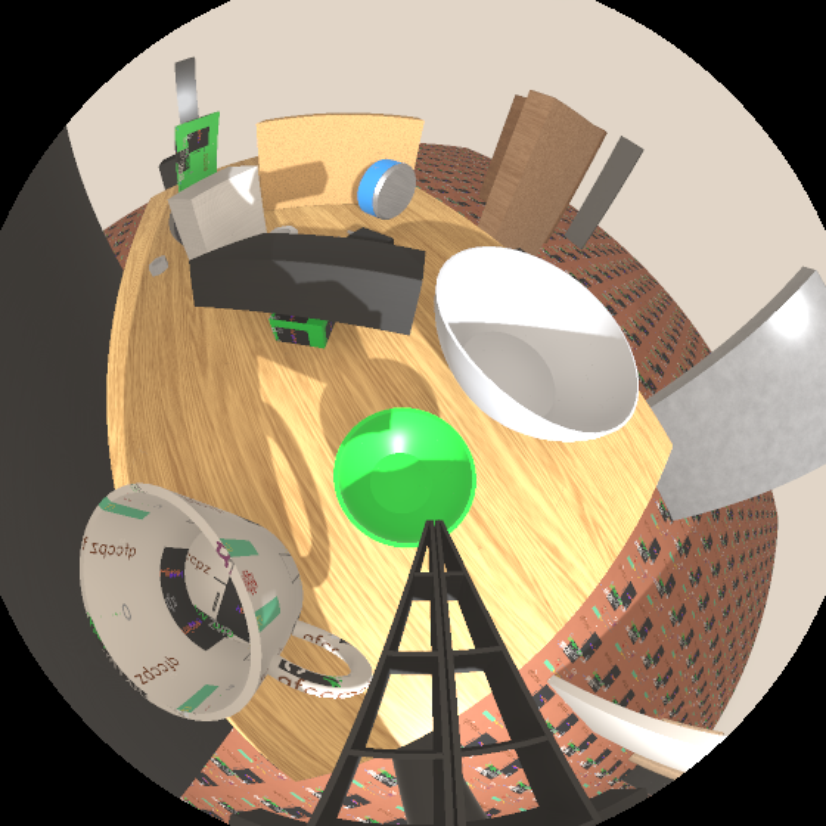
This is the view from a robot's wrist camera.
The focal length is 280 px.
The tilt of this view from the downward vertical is 27°.
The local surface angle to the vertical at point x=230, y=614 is 90°.
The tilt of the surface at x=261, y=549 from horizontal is 88°.
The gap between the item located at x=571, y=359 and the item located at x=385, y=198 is 17.4 centimetres.
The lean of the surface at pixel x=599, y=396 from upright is 27°.
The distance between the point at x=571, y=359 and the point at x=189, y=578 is 34.8 centimetres.
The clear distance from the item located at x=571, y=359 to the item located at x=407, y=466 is 2.1 centimetres.
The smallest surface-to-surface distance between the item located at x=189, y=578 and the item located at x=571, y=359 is 12.8 centimetres.
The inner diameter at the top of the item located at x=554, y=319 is 16.2 centimetres.
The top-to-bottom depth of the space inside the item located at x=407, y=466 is 2.5 centimetres.
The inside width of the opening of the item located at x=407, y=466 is 7.6 centimetres.
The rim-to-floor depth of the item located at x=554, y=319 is 6.9 centimetres.
